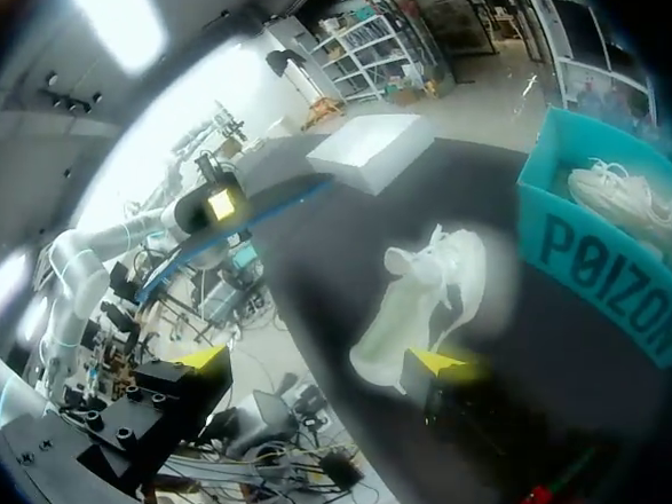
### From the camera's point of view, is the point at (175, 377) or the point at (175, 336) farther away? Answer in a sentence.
The point at (175, 336) is deeper.

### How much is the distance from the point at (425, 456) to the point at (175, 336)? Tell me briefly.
Roughly 128.9in.

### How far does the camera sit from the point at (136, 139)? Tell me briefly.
107.1in, roughly.

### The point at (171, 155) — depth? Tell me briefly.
Roughly 47.8in.

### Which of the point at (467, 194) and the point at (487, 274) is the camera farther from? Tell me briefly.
Looks like the point at (467, 194).

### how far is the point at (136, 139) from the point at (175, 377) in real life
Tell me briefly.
Just about 184.3in.

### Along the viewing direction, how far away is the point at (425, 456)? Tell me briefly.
Somewhere near 8.9in.

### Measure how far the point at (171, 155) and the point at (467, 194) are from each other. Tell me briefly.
approx 64.0in

